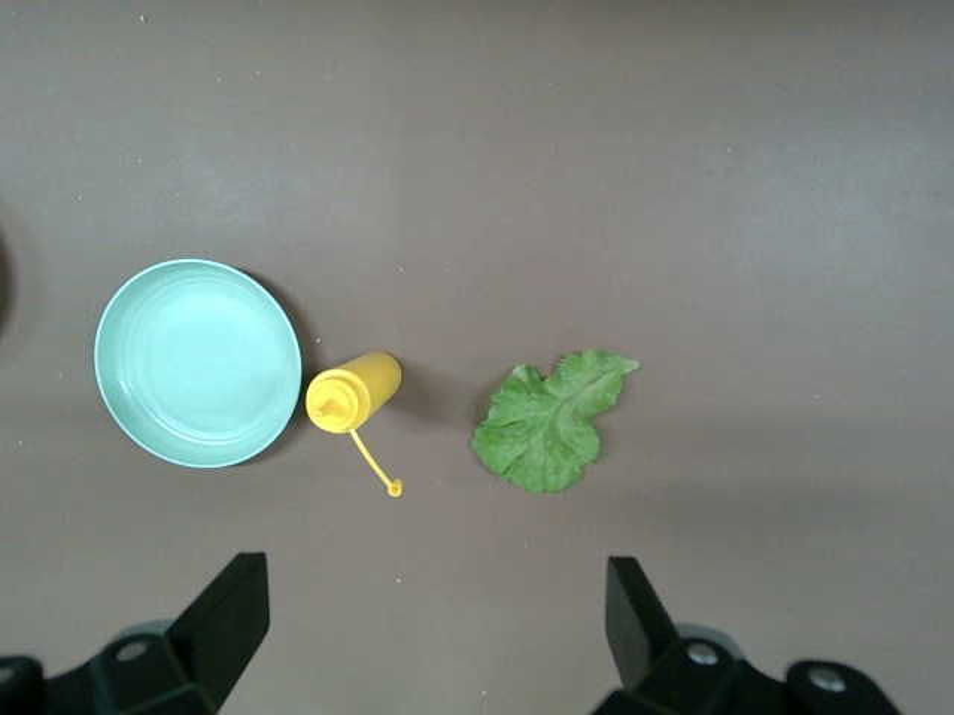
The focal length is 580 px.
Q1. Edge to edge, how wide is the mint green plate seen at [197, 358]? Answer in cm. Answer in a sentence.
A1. The physical width of the mint green plate seen at [197, 358] comes out to 19.8 cm.

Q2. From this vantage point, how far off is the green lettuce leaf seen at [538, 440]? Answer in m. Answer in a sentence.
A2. The distance between the lens and the green lettuce leaf seen at [538, 440] is 0.549 m.

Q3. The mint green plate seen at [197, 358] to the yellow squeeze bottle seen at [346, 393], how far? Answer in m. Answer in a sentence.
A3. From the mint green plate seen at [197, 358] to the yellow squeeze bottle seen at [346, 393] it is 0.237 m.

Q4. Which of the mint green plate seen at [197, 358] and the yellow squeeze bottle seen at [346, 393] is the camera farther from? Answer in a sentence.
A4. Looking at the mint green plate seen at [197, 358] and the yellow squeeze bottle seen at [346, 393], the one further back is the mint green plate.

